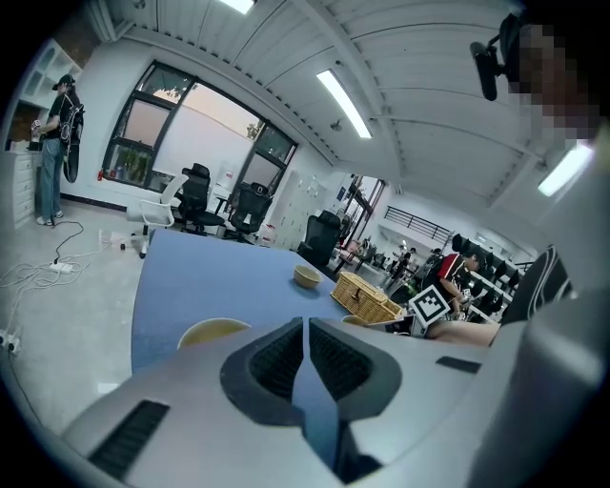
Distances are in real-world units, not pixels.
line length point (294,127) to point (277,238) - 2.42 meters
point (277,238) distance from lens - 3.12 meters
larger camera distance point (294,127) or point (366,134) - point (294,127)
